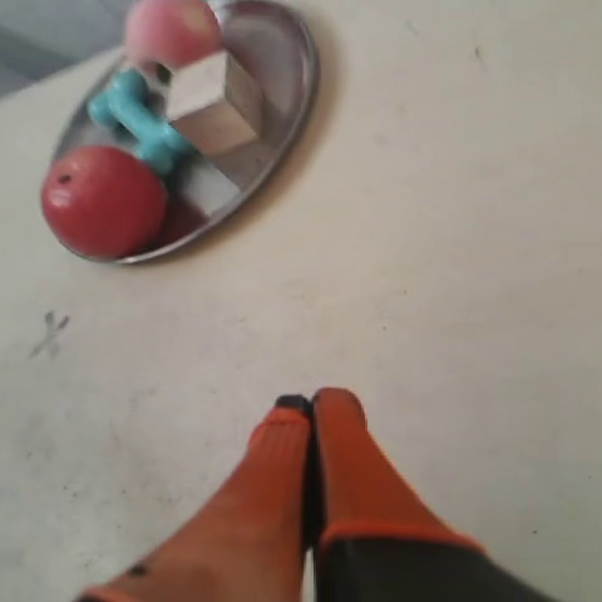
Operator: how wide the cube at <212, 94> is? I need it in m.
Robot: Approx. 0.072 m.
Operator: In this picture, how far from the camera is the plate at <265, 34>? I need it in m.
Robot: Approx. 0.512 m.
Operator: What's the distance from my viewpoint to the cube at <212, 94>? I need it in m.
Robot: Approx. 0.433 m.
